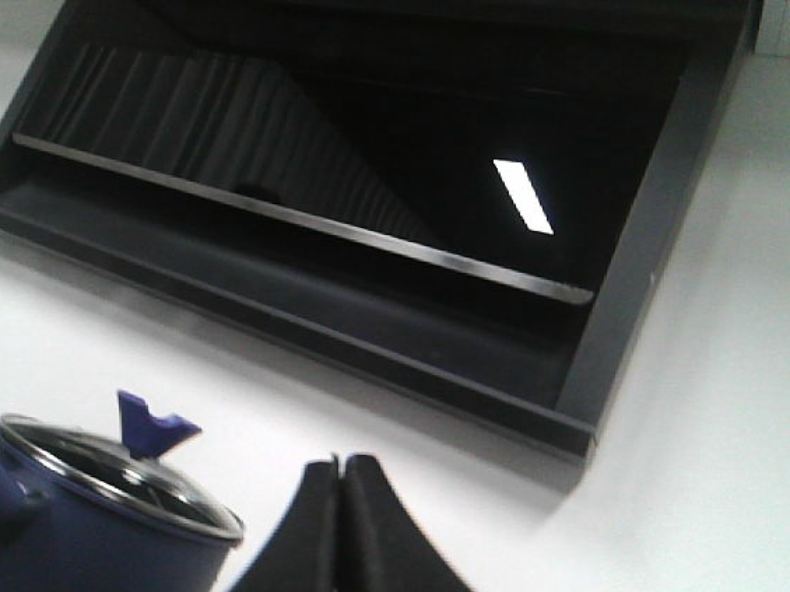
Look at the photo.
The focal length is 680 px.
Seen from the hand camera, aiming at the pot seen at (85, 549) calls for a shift down.
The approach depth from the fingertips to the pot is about 213 mm.
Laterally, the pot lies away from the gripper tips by 141 mm left.
